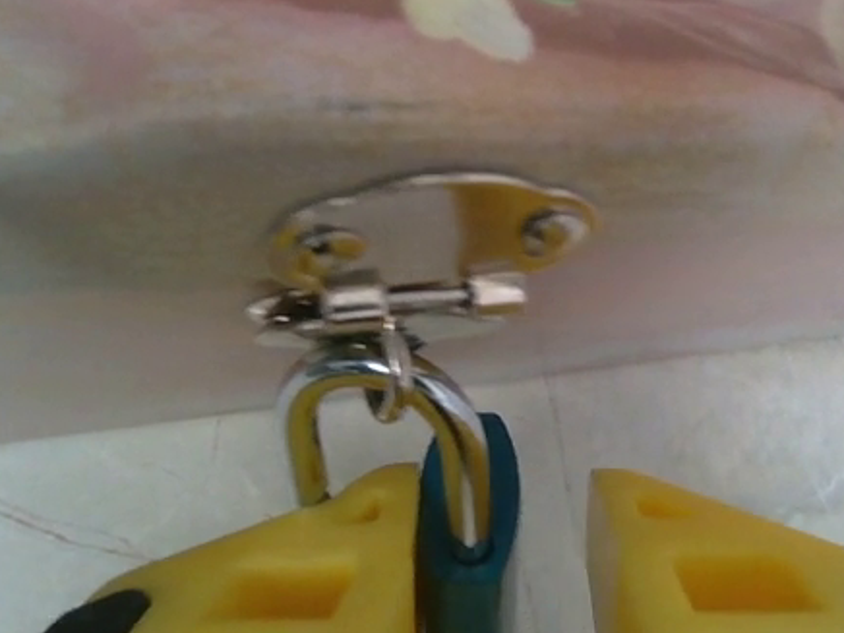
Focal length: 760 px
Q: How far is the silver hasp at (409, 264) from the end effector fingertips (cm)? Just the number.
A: 4.5
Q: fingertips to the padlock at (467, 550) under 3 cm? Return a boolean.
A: True
